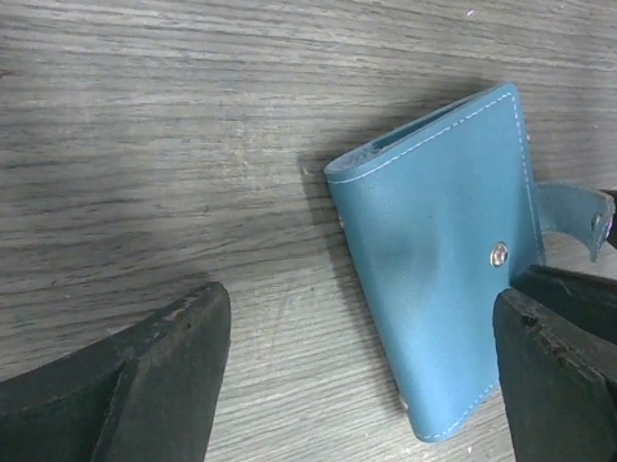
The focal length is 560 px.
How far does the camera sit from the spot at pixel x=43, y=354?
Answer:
0.14 m
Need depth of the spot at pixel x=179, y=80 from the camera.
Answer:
0.14 m
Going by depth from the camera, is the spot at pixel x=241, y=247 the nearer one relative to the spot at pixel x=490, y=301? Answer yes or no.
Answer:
yes
